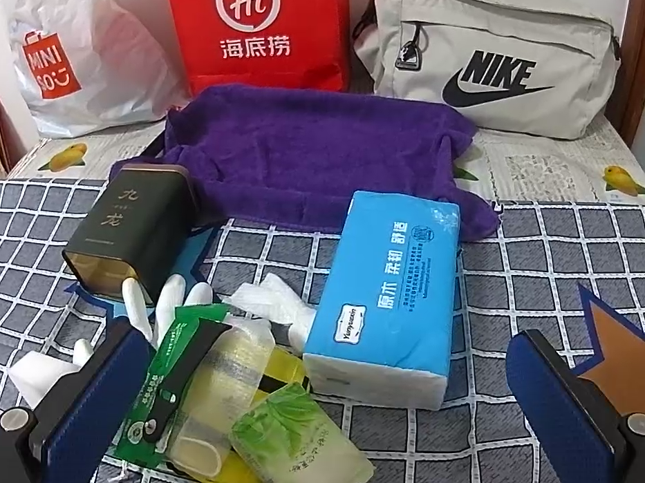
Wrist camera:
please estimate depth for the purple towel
49 cm
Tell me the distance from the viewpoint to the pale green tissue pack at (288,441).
21 cm
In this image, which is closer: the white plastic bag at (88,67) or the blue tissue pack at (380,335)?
the blue tissue pack
